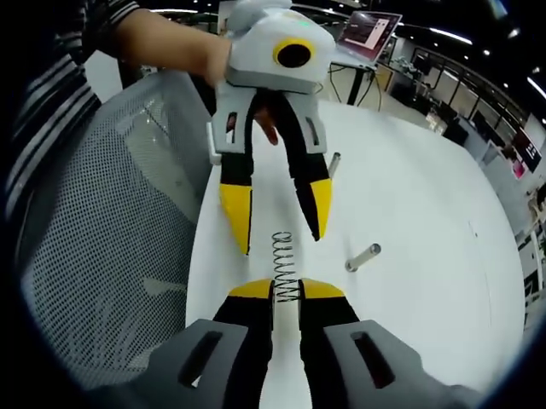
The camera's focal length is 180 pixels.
**Question:** Depth reading at pixel [171, 249]?
**Answer:** Roughly 195 mm.

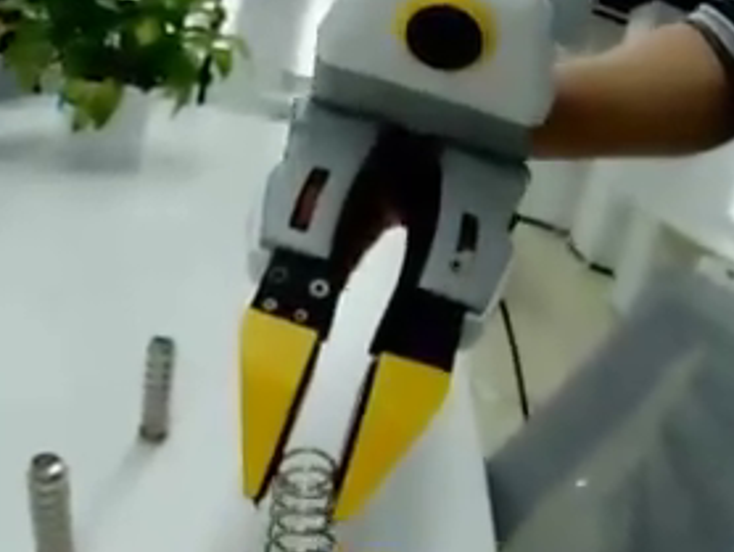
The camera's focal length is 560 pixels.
**Question:** Depth reading at pixel [186, 51]?
**Answer:** Roughly 753 mm.

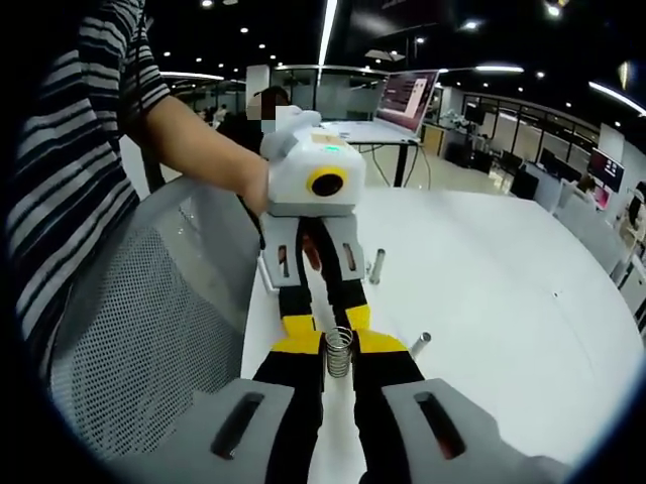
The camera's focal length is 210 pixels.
**Question:** Depth reading at pixel [323, 93]?
**Answer:** Roughly 4367 mm.

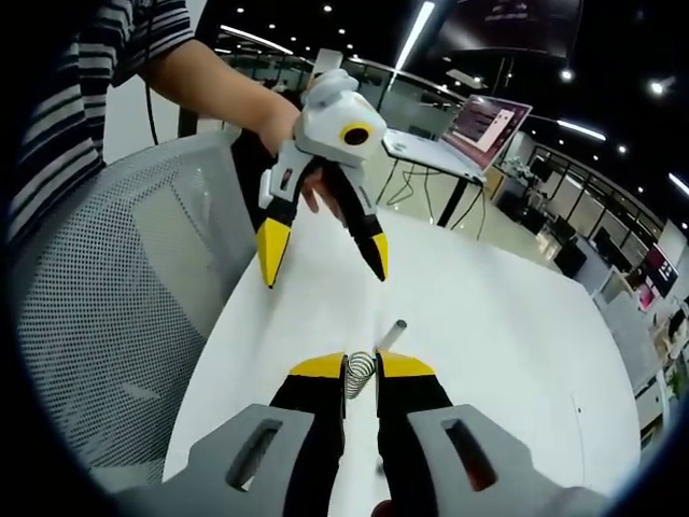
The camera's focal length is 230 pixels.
**Question:** Depth reading at pixel [490, 318]?
**Answer:** Roughly 326 mm.

